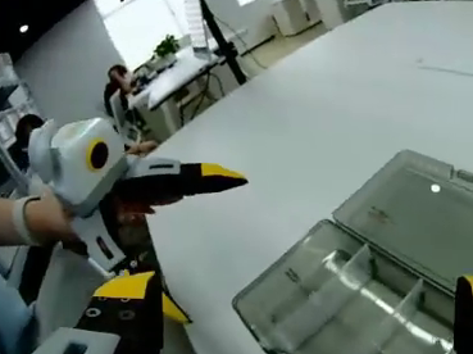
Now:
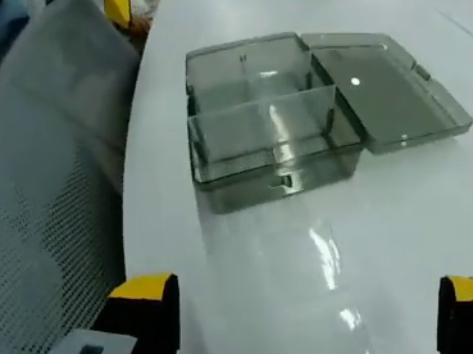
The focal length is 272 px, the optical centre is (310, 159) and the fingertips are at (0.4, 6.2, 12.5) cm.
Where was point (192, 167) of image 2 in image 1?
out of view
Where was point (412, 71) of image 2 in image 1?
[453, 178]
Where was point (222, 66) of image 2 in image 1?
[282, 300]
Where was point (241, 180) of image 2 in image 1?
out of view
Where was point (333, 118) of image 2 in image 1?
[425, 297]
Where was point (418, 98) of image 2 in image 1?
out of view
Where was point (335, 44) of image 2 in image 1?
[365, 198]
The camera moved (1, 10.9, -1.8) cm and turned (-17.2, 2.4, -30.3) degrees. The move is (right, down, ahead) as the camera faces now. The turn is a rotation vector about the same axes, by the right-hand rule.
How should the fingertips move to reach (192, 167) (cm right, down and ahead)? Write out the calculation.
Match in image 1: out of view, so can't triangulate
Estimated depth ≈ 15.5 cm
Right of the camera ≈ -7.1 cm
Down from the camera ≈ 0.5 cm
From the fingertips = (right, down, depth) − fingertips = (-7.1, 0.5, 15.5) − (0.4, 6.2, 12.5) = (-7.5, -5.7, 3.0) cm
Between the fingers? no
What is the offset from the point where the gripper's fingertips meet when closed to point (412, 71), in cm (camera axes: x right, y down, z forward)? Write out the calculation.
Match in image 1: (453, 178)
Lens distortion: too large to triangulate
Estimated depth ≈ 26.4 cm
Right of the camera ≈ 10.8 cm
Down from the camera ≈ -9.3 cm
From the fingertips = (right, down, depth) − fingertips = (10.8, -9.3, 26.4) − (0.4, 6.2, 12.5) = (10.4, -15.5, 13.9) cm
Between the fingers? no
